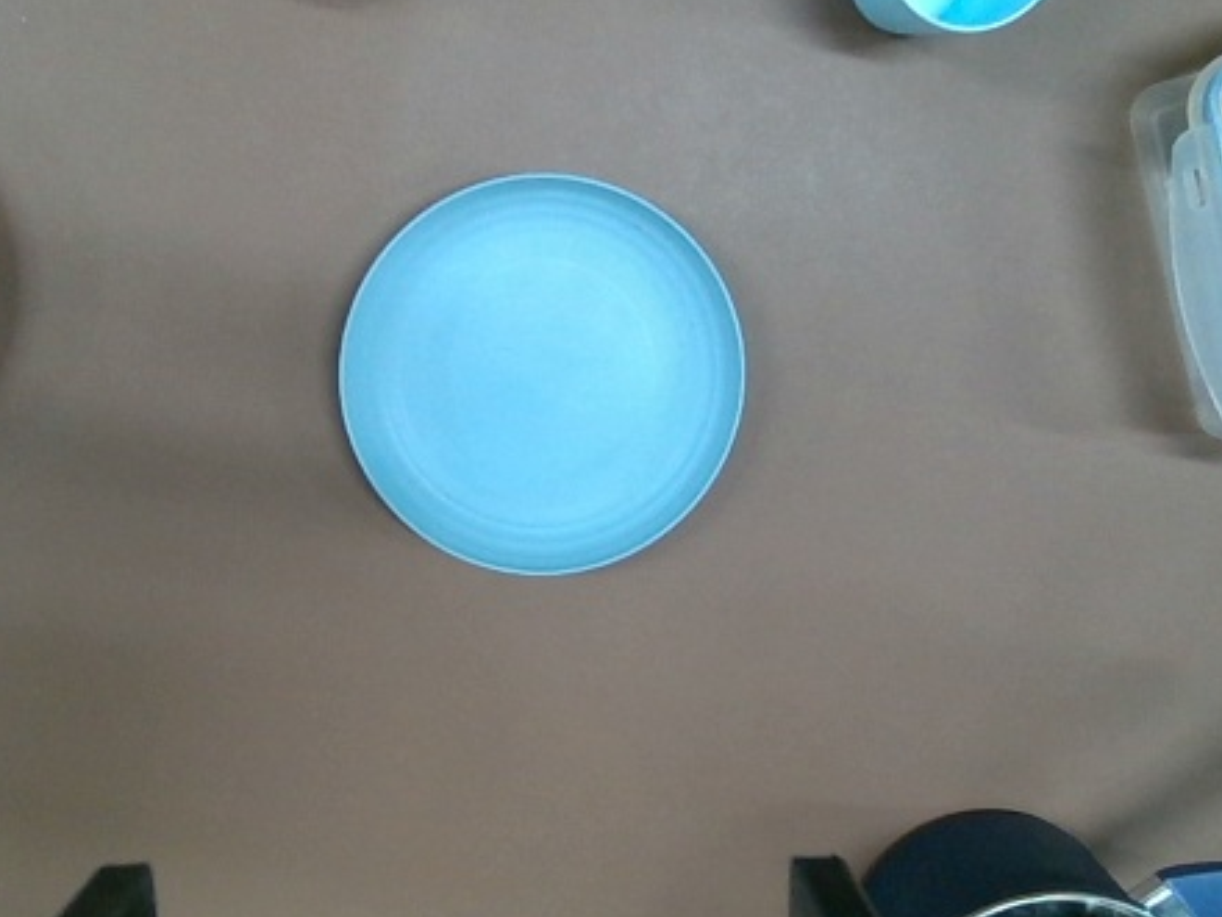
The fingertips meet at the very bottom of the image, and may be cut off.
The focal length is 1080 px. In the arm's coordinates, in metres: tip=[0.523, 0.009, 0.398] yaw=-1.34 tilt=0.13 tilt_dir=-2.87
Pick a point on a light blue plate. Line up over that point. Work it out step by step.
Light blue plate: at (542, 373)
Spot straight below the gripper: (514, 406)
Offset right in the picture ≈ 0.015 m
Offset up in the picture ≈ 0.017 m
Picture right, in the arm's axes = (cos(yaw), sin(yaw)) = (cos(-1.34), sin(-1.34)) = (0.229, -0.973)
Picture up, in the arm's axes = (-sin(yaw), cos(yaw)) = (0.973, 0.229)
Move = offset right * picture right + offset up * picture up = 0.015 * (0.229, -0.973) + 0.017 * (0.973, 0.229) = (0.020, -0.011) m
Target = tip + move = (0.523, 0.009) + (0.020, -0.011) = (0.543, -0.002) m
Distance to move = sqrt(0.020^2 + (-0.011)^2) = 0.023 m
Lined up already (within 0.02 m)? 0.023 >= 0.02, so no
